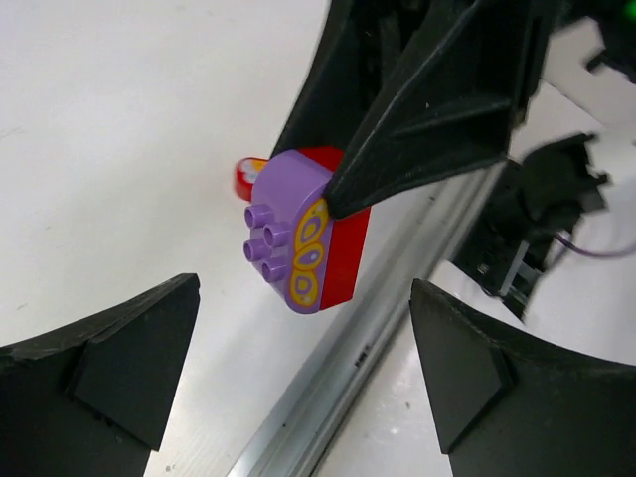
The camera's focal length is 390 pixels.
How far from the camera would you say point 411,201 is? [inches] I'd estimate 19.6in.
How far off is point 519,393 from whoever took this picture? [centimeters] It's 6.9cm away.
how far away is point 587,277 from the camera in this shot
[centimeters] The camera is 52.7cm from point 587,277.
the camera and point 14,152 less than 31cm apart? No
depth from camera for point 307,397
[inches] It's 15.3in away.
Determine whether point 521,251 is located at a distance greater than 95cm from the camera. No
